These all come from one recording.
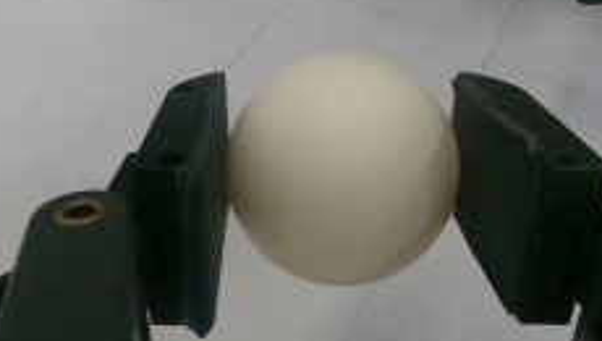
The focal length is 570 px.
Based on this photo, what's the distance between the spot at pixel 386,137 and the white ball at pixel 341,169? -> 1.0 centimeters
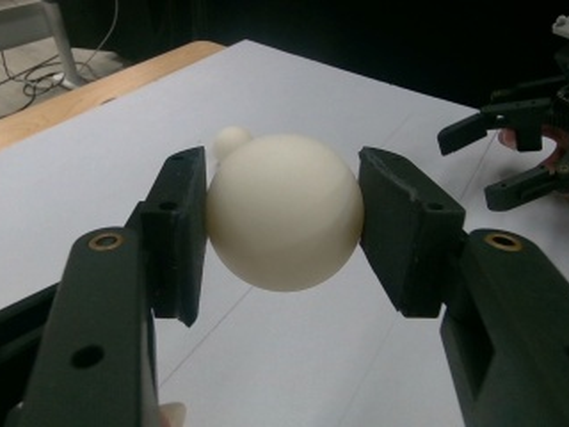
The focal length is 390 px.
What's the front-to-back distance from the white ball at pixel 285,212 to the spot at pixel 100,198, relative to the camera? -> 22.6 centimeters
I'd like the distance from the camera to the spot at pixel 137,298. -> 6.1 centimeters
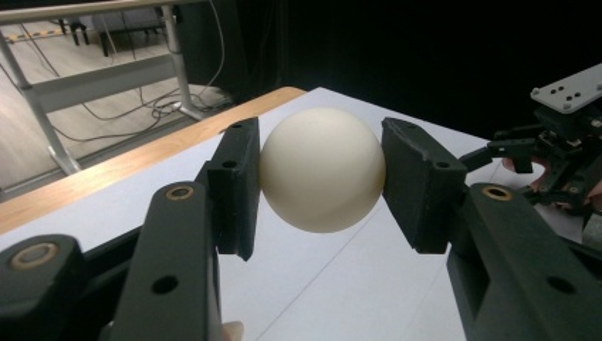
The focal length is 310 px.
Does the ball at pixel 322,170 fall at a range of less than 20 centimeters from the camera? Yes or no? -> yes
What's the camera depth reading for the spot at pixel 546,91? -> 30.7 centimeters
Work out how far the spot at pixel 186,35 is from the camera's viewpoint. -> 201.8 centimeters
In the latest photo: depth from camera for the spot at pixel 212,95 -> 235.6 centimeters
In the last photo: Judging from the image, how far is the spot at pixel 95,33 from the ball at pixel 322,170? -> 434.5 centimeters
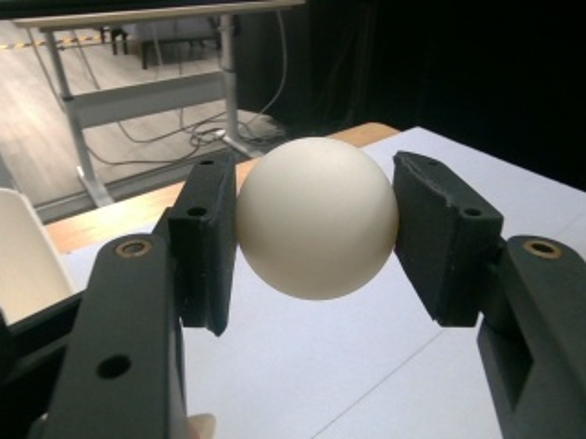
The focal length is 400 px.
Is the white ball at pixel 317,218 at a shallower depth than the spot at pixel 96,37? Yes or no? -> yes
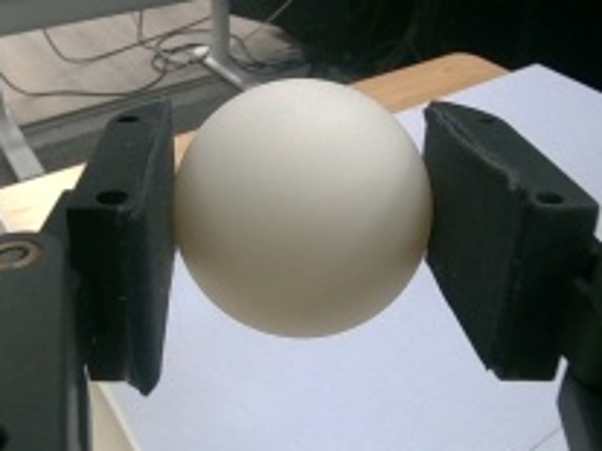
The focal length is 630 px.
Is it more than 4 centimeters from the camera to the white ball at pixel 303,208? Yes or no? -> yes
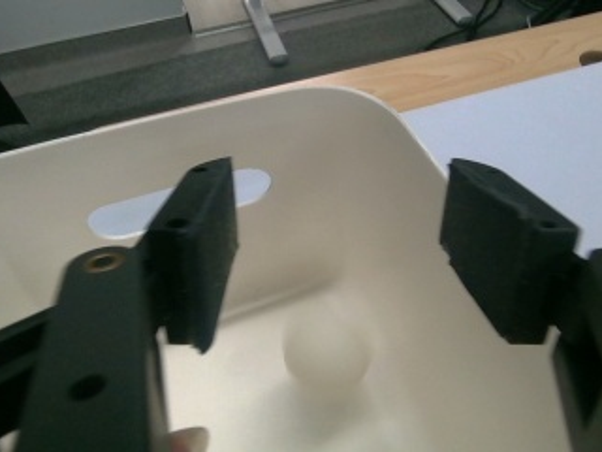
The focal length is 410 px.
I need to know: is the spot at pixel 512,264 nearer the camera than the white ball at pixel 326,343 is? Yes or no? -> yes
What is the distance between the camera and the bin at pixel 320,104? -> 16.5 centimeters
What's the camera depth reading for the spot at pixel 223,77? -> 147.8 centimeters
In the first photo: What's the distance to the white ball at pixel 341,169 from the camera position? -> 9.6 centimeters
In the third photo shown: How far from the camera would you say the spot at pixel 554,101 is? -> 29.2 centimeters
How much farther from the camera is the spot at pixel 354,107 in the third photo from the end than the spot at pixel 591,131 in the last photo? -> 133.6 centimeters
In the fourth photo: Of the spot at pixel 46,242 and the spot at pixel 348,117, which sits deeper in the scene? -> the spot at pixel 348,117
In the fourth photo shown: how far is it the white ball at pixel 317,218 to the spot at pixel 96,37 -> 464.5 centimeters
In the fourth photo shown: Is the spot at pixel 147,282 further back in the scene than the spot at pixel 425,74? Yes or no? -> no
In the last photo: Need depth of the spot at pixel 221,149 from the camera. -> 16.8 centimeters
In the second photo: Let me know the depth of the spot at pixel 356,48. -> 123.1 centimeters
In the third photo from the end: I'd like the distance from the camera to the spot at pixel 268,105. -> 205.7 centimeters
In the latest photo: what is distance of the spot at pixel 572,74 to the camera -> 39.5 centimeters
